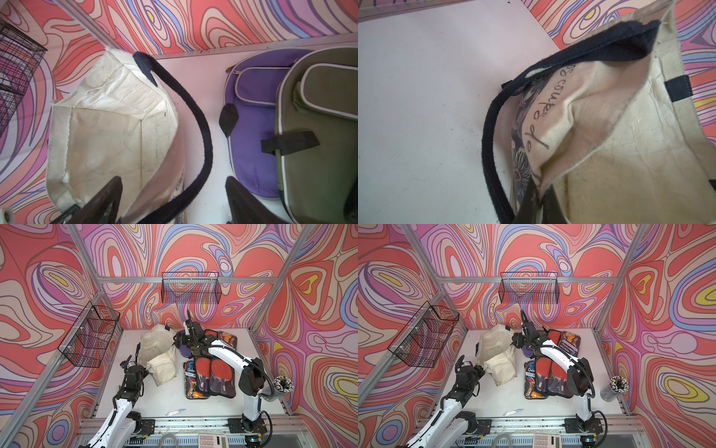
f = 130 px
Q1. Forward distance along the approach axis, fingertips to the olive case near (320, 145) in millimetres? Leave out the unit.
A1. 90

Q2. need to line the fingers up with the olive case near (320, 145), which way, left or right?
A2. right

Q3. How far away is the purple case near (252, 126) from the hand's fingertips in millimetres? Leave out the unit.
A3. 229

